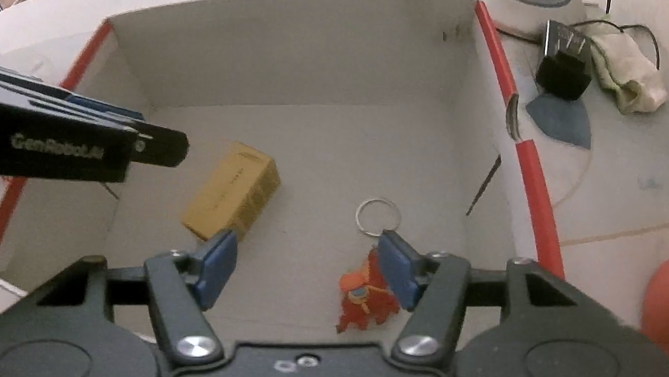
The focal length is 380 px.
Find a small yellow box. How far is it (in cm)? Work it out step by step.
Location: (234, 192)
Endpoints: (201, 239), (264, 153)
Span in the image = √((264 - 201)² + (239 - 153)²) = 107 px
Physical span ≈ 6.8 cm
Depth = focal length × physical span / span in the image = 380 × 6.8 / 107 = 24.1 cm
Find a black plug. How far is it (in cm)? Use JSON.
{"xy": [562, 68], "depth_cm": 26.6}
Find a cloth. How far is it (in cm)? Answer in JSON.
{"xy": [628, 75], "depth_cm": 28.2}
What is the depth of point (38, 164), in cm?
7.2
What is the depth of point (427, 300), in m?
0.071
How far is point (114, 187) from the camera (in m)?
0.264
